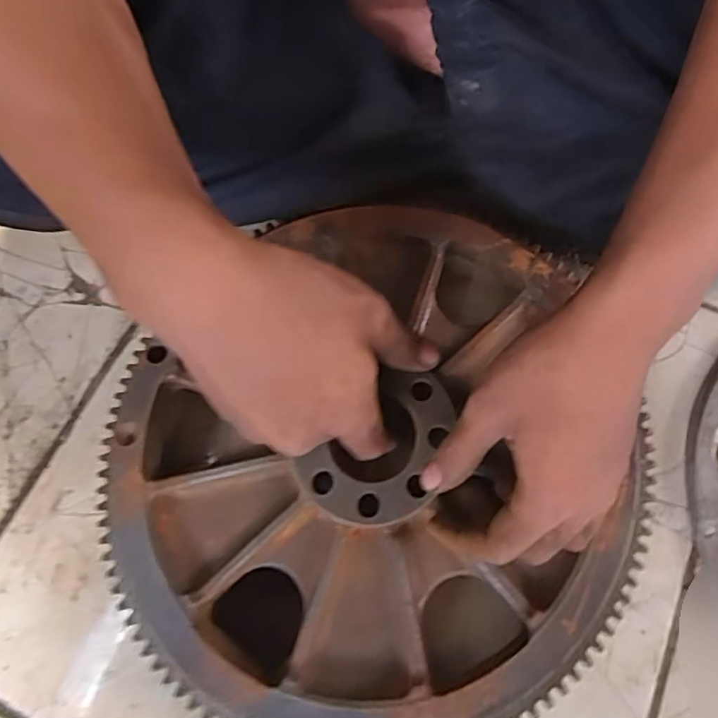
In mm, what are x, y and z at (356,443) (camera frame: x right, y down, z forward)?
(2, 41, 306)

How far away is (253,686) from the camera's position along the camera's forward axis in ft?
1.04

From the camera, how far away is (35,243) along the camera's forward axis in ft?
1.53

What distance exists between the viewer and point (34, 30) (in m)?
0.23

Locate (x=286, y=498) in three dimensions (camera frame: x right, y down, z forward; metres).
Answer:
(-0.038, 0.078, 0.353)

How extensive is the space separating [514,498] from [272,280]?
0.489 feet

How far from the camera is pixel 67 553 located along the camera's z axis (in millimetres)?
402

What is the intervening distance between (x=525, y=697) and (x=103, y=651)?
9.75 inches

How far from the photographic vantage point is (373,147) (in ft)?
1.16

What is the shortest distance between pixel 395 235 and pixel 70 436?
25.8cm

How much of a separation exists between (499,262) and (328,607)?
0.23m

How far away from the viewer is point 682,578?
1.103 feet

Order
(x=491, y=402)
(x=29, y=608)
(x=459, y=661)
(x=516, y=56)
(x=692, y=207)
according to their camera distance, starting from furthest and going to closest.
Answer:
(x=29, y=608) → (x=459, y=661) → (x=516, y=56) → (x=491, y=402) → (x=692, y=207)

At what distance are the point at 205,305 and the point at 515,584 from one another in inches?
8.71

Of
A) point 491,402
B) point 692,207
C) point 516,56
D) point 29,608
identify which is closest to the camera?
point 692,207

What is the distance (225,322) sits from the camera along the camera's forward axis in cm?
23.5

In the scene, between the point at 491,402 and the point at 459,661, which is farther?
the point at 459,661

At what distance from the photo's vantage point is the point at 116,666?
37.9cm

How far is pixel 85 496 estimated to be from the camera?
0.41 metres

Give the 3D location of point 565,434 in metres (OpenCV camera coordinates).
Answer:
(0.092, 0.031, 0.243)

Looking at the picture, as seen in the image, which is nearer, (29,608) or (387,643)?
(387,643)

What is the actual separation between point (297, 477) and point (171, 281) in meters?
0.16

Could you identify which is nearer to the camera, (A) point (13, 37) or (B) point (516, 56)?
(A) point (13, 37)
